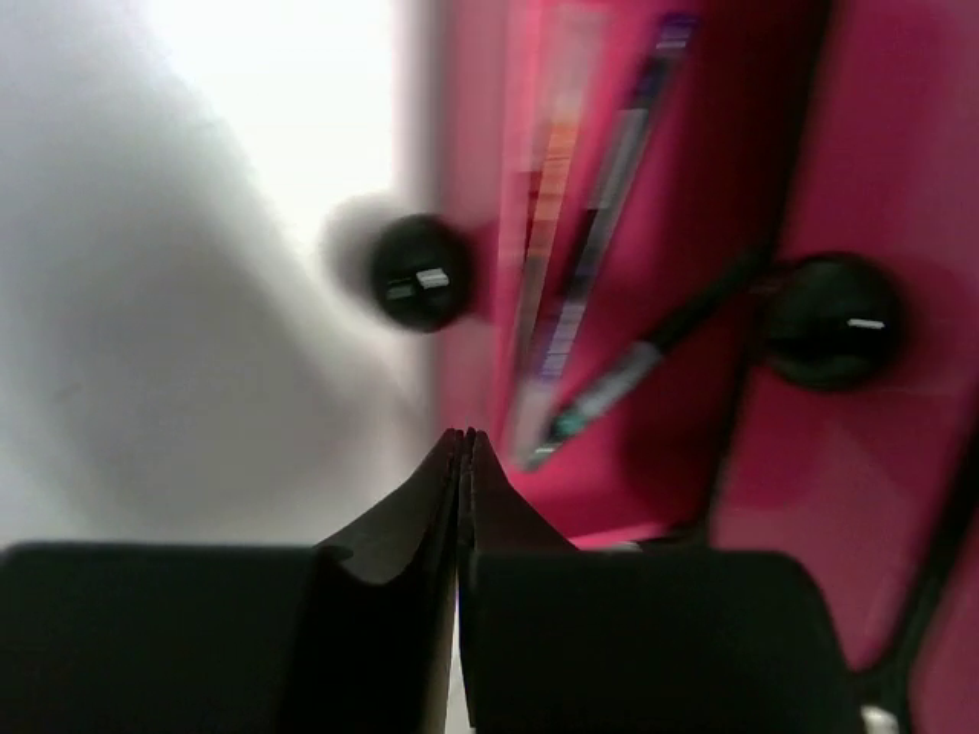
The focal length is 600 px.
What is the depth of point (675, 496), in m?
0.211
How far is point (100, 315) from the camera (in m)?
0.153
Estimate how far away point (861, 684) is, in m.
0.135
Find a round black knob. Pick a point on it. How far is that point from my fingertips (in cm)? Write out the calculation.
Where the fingertips would meet: at (464, 442), depth ≈ 14.9 cm
Round black knob: at (834, 329), depth ≈ 11.9 cm
Forward = object depth − fingertip depth = 11.9 − 14.9 = -3.0 cm
Right of the fingertips ≈ 7.5 cm
Down from the fingertips ≈ -2.6 cm
Total distance = √(forward² + right² + down²) = √((-3.0)² + 7.5² + (-2.6)²) = 8.5 cm
